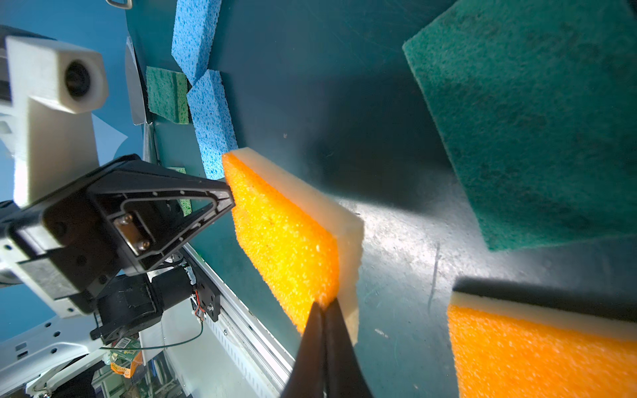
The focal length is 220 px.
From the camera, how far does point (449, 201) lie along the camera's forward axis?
0.143m

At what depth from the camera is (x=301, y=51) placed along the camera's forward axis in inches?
7.68

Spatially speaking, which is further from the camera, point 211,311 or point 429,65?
point 211,311

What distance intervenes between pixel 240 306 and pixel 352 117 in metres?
0.334

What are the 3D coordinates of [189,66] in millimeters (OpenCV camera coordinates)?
(-173, -150, 299)

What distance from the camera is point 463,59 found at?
111 mm

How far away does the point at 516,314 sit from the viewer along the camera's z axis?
0.119 m

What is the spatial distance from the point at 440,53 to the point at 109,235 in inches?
8.89

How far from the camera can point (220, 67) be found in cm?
27.8

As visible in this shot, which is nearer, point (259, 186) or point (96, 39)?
point (259, 186)

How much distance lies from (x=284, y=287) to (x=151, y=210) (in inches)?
4.36

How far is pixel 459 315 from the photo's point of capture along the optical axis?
0.132 meters

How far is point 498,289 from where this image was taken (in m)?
0.135

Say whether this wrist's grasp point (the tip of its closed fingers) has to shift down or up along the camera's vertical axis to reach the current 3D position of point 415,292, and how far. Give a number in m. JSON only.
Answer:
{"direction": "down", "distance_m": 0.023}

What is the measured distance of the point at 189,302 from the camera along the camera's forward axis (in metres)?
0.528

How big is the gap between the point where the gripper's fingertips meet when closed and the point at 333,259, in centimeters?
3.0

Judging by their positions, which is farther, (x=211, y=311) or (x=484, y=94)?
(x=211, y=311)

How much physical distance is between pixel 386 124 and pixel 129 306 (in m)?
0.475

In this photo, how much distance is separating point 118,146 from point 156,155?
0.169 m

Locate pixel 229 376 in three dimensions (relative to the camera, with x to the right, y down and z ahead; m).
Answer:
(-0.176, 0.348, 0.440)

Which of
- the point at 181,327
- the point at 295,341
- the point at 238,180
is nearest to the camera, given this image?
the point at 238,180

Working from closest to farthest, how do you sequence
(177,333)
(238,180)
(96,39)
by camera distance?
1. (238,180)
2. (96,39)
3. (177,333)

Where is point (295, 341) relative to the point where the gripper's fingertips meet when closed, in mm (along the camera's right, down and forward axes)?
(-29, 129, 184)

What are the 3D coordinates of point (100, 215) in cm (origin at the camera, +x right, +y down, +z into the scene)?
(-13.8, 1.7, 14.1)

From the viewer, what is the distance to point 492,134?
10.8 cm

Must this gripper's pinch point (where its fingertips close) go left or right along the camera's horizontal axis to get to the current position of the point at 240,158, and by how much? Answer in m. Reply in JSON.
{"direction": "left", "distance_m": 0.054}

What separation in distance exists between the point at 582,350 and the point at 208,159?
360 mm
